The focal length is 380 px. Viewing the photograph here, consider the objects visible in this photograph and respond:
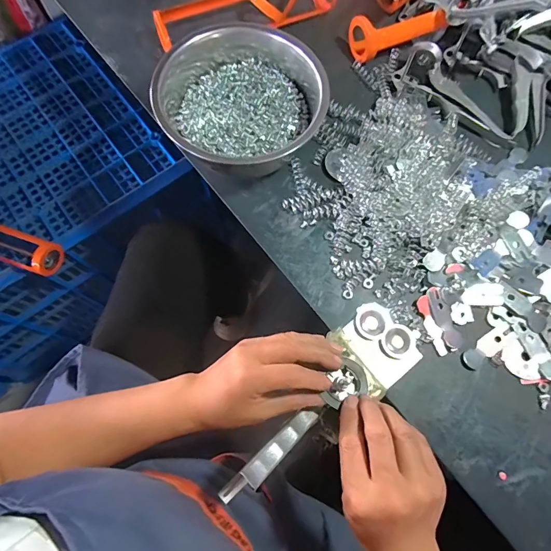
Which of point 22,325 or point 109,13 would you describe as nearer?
point 109,13

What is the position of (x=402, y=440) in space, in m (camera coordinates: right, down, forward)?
(0.098, 0.127, 0.292)

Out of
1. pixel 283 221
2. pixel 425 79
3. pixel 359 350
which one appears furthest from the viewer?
pixel 425 79

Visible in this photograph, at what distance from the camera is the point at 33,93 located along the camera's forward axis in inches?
28.77

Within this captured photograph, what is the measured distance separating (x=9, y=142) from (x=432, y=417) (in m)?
0.817

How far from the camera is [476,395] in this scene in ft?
1.270

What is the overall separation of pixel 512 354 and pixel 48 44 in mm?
963

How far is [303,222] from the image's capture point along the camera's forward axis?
43.8cm

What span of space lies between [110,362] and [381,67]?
0.515 metres

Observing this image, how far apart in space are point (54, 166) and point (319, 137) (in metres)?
0.504

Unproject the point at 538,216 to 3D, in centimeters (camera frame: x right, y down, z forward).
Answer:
(30.0, -6.7, 43.3)

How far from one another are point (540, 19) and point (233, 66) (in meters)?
0.357

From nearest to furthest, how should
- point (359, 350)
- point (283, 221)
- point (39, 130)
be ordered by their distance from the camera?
point (359, 350), point (283, 221), point (39, 130)

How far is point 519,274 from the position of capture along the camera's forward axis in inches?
16.34

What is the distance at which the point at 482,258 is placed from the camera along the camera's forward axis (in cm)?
41.5

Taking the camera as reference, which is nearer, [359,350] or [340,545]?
[359,350]

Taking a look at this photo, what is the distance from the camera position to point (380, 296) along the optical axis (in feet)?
1.350

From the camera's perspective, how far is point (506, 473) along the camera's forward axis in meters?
0.362

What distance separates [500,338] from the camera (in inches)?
15.76

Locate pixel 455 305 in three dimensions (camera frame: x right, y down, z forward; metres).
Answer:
(0.195, 0.032, 0.410)

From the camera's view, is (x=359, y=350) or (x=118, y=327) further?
(x=118, y=327)

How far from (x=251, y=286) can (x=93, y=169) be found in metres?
0.404

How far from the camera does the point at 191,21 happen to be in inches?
20.43
